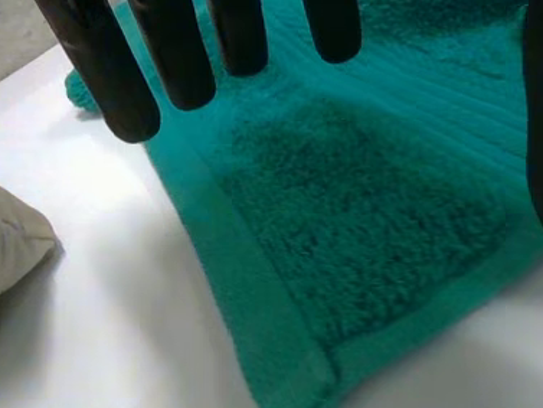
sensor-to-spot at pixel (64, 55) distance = 57.0 centimetres.
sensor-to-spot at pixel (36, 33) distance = 60.0 centimetres.
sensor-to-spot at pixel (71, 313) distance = 17.7 centimetres.
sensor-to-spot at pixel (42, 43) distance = 60.5 centimetres.
